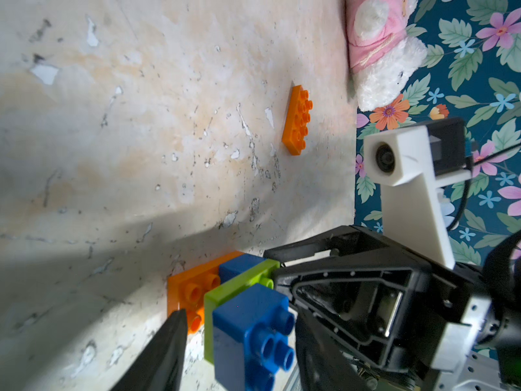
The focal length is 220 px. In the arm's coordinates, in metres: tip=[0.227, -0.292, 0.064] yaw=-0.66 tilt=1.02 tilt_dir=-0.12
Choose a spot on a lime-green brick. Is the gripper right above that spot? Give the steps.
Lime-green brick: pixel (258, 274)
Spot straight below the gripper: (244, 320)
Gap right in the picture ≈ 0.026 m
Gap up in the picture ≈ 0.009 m
Picture right, in the arm's axes = (cos(yaw), sin(yaw)) = (cos(-0.66), sin(-0.66)) = (0.790, -0.613)
Picture up, in the arm's axes = (-sin(yaw), cos(yaw)) = (0.613, 0.790)
Move = gap right · picture right + gap up · picture up = 0.026 · (0.790, -0.613) + 0.009 · (0.613, 0.790) = (0.026, -0.009) m
Target = tip + move = (0.227, -0.292) + (0.026, -0.009) = (0.253, -0.301) m
Length of the move = √(0.026² + (-0.009)²) = 0.028 m
Lined up (within 0.02 m)? 0.028 ≥ 0.02, so no
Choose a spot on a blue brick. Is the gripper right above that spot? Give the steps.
Blue brick: pixel (253, 321)
Spot straight below the gripper: (244, 320)
Gap right in the picture ≈ -0.007 m (as if seen from straight overhead; perspective puts the point's pixel right of the landing spot)
Gap up in the picture ≈ 0.006 m
Picture right, in the arm's axes = (cos(yaw), sin(yaw)) = (cos(-0.66), sin(-0.66)) = (0.790, -0.613)
Picture up, in the arm's axes = (-sin(yaw), cos(yaw)) = (0.613, 0.790)
Move = gap right · picture right + gap up · picture up = -0.007 · (0.790, -0.613) + 0.006 · (0.613, 0.790) = (-0.002, 0.009) m
Target = tip + move = (0.227, -0.292) + (-0.002, 0.009) = (0.225, -0.283) m
Length of the move = √((-0.002)² + 0.009²) = 0.009 m
Lined up (within 0.02 m)? 0.009 < 0.02, so yes
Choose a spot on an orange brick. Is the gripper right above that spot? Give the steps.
Orange brick: pixel (295, 131)
Spot straight below the gripper: (244, 320)
Gap right in the picture ≈ 0.142 m
Gap up in the picture ≈ 0.113 m
Picture right, in the arm's axes = (cos(yaw), sin(yaw)) = (cos(-0.66), sin(-0.66)) = (0.790, -0.613)
Picture up, in the arm's axes = (-sin(yaw), cos(yaw)) = (0.613, 0.790)
Move = gap right · picture right + gap up · picture up = 0.142 · (0.790, -0.613) + 0.113 · (0.613, 0.790) = (0.181, 0.002) m
Target = tip + move = (0.227, -0.292) + (0.181, 0.002) = (0.408, -0.290) m
Length of the move = √(0.181² + 0.002²) = 0.181 m
Lined up (within 0.02 m)? 0.181 ≥ 0.02, so no
